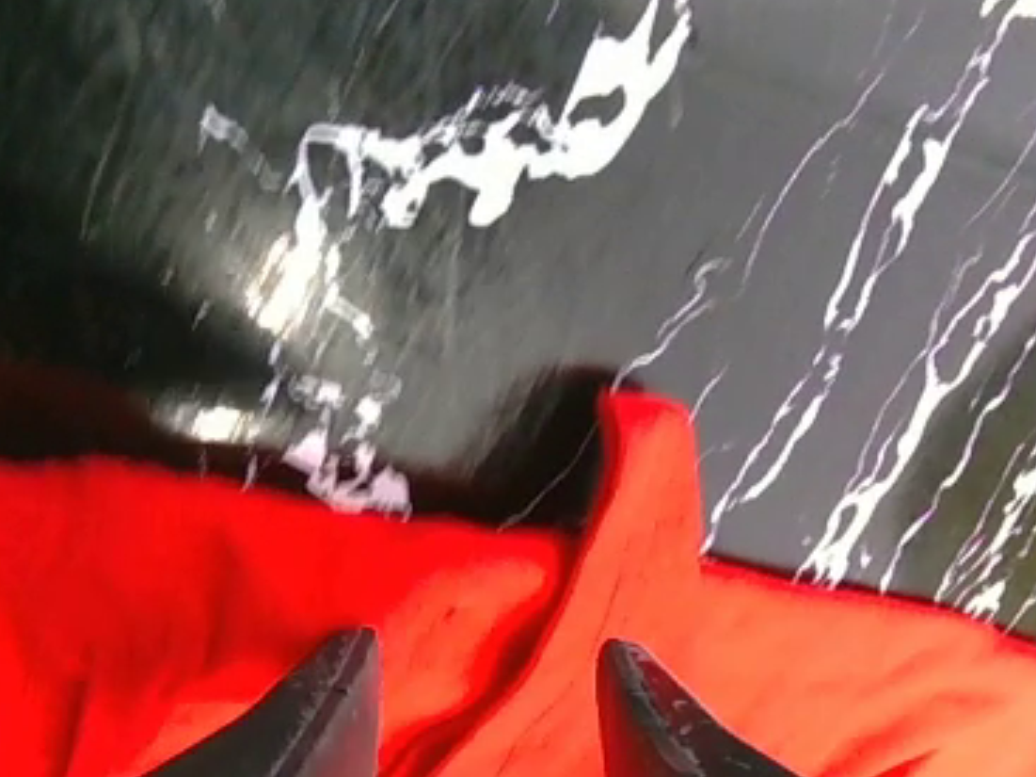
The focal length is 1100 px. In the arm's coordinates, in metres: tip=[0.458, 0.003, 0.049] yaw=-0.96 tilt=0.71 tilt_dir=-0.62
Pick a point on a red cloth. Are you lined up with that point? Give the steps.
Red cloth: pixel (105, 611)
Where the gripper would land if lowered vertically: (405, 580)
Offset right in the image ≈ -0.041 m
Offset up in the image ≈ 0.013 m (measured parallel to the ground, though from here the point appears below the landing spot)
Image right, in the arm's axes = (cos(yaw), sin(yaw)) = (cos(-0.96), sin(-0.96)) = (0.574, -0.819)
Image up, in the arm's axes = (-sin(yaw), cos(yaw)) = (0.819, 0.574)
Move = offset right × image right + offset up × image up = -0.041 × (0.574, -0.819) + 0.013 × (0.819, 0.574) = (-0.013, 0.041) m
Goal = tip + move = (0.458, 0.003) + (-0.013, 0.041) = (0.445, 0.044) m
Length of the move = √((-0.013)² + 0.041²) = 0.043 m
Lined up (within 0.02 m)? 0.043 ≥ 0.02, so no
